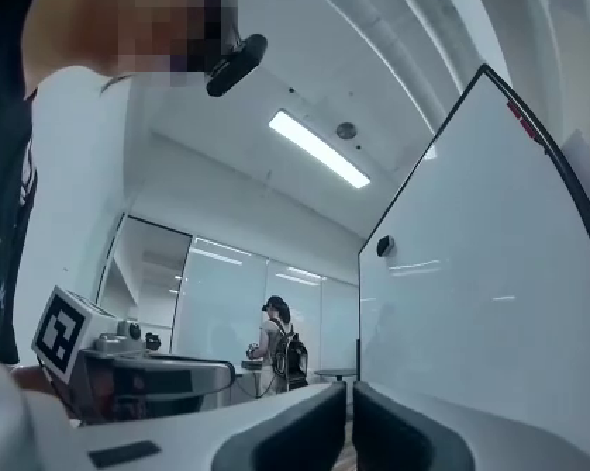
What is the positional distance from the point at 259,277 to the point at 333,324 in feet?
5.119

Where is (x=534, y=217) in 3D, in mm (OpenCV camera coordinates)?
(394, -56, 223)

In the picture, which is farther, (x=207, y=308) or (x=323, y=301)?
(x=323, y=301)

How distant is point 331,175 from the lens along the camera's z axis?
3096mm

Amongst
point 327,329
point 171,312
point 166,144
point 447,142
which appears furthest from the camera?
point 327,329

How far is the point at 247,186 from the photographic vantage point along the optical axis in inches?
132.79

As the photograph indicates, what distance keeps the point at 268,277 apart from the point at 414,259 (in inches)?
107.68

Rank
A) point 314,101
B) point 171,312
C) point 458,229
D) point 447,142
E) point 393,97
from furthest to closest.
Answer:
1. point 171,312
2. point 314,101
3. point 393,97
4. point 447,142
5. point 458,229

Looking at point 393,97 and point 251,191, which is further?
point 251,191

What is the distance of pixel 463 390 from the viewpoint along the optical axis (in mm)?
293

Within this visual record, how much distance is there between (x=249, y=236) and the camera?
10.517 feet

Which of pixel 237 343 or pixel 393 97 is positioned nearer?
pixel 393 97

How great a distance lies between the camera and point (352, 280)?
4013mm

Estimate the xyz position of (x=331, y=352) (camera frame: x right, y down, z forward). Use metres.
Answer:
(0.583, 2.048, 3.323)

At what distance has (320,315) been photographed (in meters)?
3.443

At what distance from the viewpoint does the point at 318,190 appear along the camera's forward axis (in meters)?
3.426

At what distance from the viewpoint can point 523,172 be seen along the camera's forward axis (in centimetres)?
25.4

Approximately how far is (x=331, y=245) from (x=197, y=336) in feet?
8.766

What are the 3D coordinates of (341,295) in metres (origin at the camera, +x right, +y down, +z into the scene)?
(0.849, 1.125, 3.778)

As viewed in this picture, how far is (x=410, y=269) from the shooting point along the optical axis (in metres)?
0.663

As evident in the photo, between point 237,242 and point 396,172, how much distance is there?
2461mm

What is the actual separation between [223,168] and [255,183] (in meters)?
0.537

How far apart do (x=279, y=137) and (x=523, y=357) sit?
292.3 centimetres
